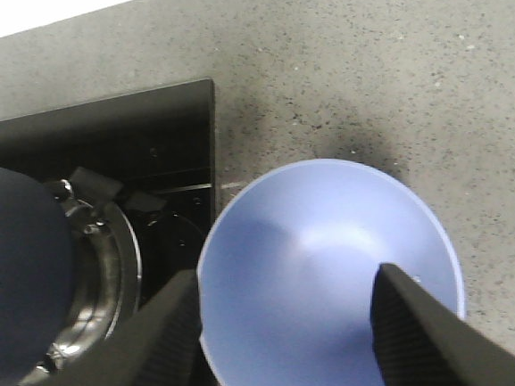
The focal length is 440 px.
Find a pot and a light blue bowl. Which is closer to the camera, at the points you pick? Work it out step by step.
Pot: pixel (27, 277), depth ≈ 25.7 cm
Light blue bowl: pixel (330, 277), depth ≈ 30.2 cm
Compare the depths: 25.7 < 30.2
Answer: pot
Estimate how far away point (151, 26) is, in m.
0.43
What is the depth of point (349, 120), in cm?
33.8
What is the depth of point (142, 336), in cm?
8.0
